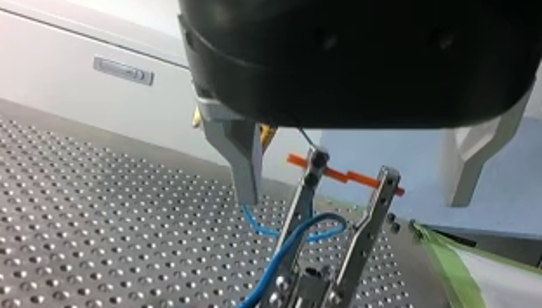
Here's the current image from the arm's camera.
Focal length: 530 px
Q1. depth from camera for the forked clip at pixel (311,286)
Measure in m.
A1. 0.182 metres

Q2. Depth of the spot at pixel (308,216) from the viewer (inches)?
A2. 6.9 inches

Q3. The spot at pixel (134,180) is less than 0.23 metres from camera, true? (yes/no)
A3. No

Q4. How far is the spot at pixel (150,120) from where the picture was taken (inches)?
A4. 44.0 inches

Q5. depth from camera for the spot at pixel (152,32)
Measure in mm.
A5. 1125 millimetres

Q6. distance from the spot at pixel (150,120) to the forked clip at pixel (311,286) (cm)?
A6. 98.0 centimetres

